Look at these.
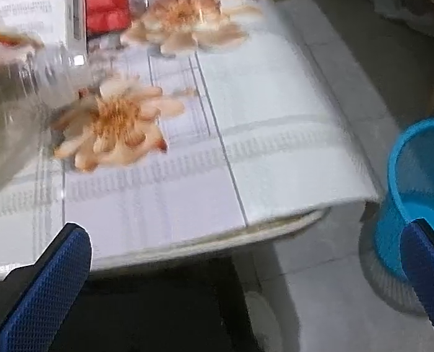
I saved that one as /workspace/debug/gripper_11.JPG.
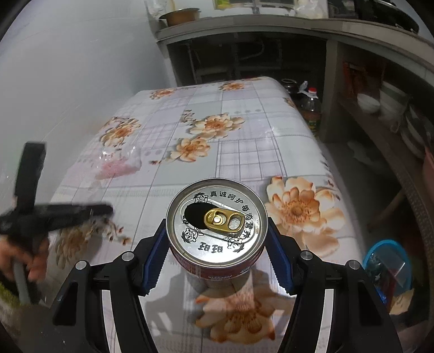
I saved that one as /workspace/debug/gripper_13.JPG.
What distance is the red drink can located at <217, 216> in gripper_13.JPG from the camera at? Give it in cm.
It's 9.8 cm away.
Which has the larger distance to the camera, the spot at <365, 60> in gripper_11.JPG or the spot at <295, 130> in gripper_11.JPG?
The spot at <365, 60> in gripper_11.JPG is further away.
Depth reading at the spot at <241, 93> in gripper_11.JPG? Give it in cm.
That's 24.8 cm.
